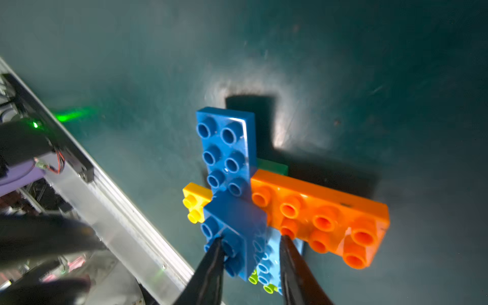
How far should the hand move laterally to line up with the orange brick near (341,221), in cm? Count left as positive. -4.4
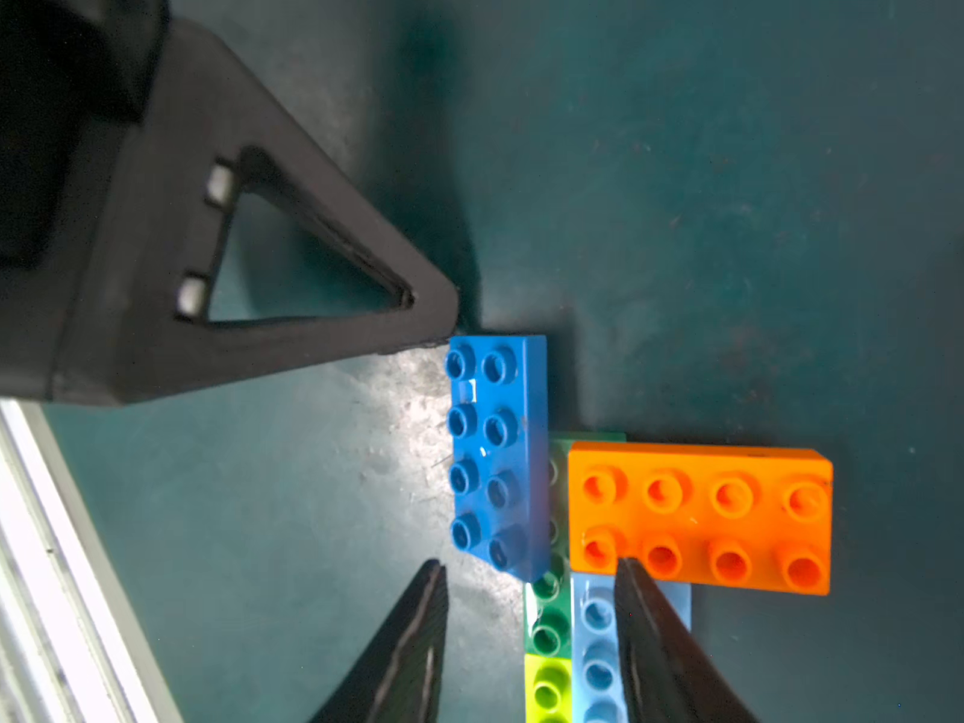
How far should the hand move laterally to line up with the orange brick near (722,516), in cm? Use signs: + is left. -5.2
